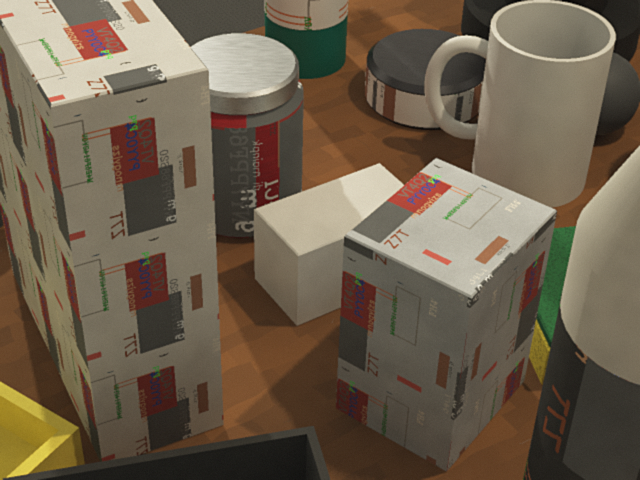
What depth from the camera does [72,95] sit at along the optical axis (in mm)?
441

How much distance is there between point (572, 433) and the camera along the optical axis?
0.449m

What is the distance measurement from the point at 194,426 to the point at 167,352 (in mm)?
57

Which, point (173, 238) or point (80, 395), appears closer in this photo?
point (173, 238)

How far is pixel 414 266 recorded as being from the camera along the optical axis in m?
0.512

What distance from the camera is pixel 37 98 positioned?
1.493 ft

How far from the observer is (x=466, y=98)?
78.8 cm

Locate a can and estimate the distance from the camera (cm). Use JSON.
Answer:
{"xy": [405, 79], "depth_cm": 78.4}

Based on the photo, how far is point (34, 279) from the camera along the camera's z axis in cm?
60.2

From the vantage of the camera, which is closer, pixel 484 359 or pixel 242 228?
pixel 484 359

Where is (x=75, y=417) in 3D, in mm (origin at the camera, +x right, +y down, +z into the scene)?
(-124, 90, 594)

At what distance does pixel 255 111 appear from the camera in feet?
2.122

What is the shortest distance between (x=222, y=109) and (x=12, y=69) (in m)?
0.174

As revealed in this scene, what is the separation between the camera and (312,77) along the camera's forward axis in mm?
847

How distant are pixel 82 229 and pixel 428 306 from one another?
0.505ft

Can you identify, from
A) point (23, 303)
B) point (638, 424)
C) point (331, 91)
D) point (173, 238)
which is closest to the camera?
point (638, 424)

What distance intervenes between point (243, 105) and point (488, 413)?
0.694 ft

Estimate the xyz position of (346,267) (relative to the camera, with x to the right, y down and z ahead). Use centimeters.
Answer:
(1.2, 1.3, 53.9)
